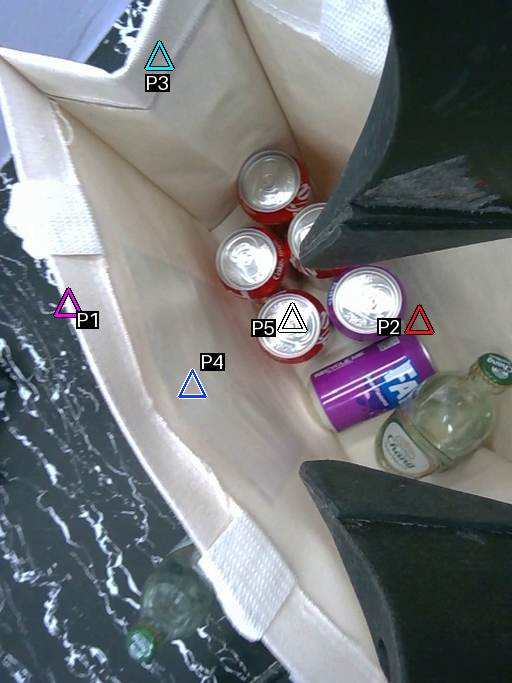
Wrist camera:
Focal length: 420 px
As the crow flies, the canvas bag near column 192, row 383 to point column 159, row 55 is 17.0 cm.
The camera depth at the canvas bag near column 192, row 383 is 25.6 cm.
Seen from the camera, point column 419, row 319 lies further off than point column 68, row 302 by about 21.2 cm.
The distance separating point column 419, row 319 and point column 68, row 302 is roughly 31.6 cm.
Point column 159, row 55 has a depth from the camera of 18.8 cm.
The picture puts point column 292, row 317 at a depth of 35.0 cm.
